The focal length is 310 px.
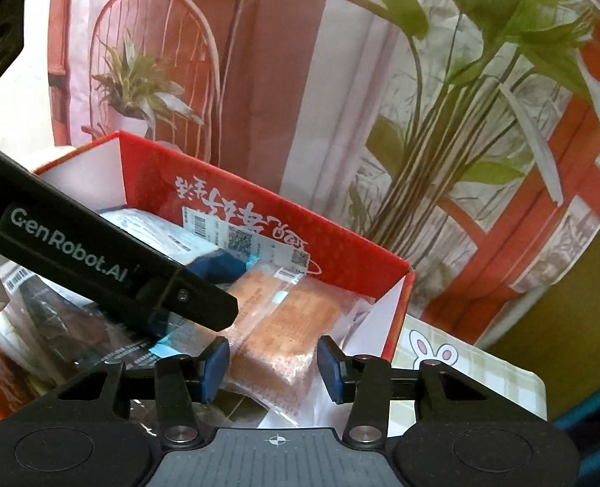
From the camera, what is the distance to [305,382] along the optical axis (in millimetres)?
167

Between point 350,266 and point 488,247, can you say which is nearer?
point 350,266

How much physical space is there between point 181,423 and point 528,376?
1.576 feet

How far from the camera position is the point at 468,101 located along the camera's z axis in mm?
286

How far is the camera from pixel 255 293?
0.210 metres

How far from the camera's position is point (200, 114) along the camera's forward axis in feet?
1.408

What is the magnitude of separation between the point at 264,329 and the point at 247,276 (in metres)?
0.053

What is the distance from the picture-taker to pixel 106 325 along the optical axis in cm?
18.0

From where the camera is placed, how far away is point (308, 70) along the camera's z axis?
1.122 feet

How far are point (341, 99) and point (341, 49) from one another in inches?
2.57

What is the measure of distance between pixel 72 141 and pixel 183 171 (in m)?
0.707

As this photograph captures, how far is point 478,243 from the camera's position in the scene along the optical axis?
1.174ft

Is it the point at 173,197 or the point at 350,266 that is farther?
the point at 173,197

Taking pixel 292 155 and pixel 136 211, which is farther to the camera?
pixel 292 155

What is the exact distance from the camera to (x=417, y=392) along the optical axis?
0.081m

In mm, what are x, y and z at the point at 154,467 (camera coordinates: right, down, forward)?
(-26, 41, 42)

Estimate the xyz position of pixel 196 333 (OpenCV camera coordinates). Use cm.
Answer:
(-6.5, 5.7, 18.5)

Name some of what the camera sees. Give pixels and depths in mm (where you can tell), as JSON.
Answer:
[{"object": "box", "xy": [271, 228], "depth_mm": 250}, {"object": "loaf", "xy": [284, 332], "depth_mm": 186}, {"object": "dark clear-wrapped packet", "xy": [58, 311]}]
